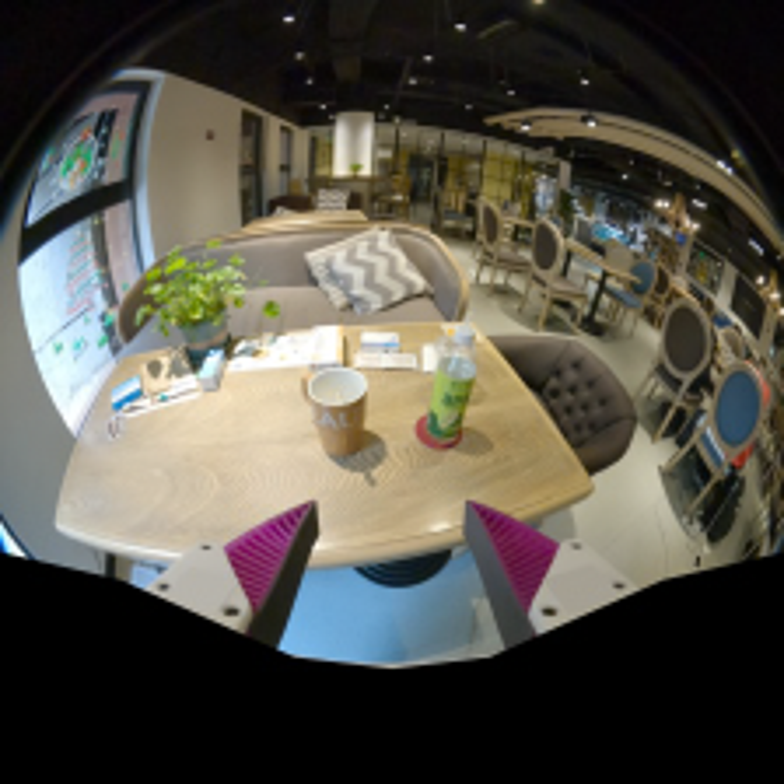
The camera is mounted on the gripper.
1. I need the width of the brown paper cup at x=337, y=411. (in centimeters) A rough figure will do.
7 centimeters, roughly.
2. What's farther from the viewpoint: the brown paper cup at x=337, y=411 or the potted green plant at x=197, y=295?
The more distant is the potted green plant.
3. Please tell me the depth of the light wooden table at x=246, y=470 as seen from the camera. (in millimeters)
Depth: 462 millimeters.
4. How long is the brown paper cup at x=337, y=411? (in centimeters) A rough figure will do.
It's about 14 centimeters long.
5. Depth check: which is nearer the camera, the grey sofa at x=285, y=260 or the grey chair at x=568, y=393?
The grey chair, I think.
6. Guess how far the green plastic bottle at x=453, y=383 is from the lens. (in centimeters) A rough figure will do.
Depth: 45 centimeters.
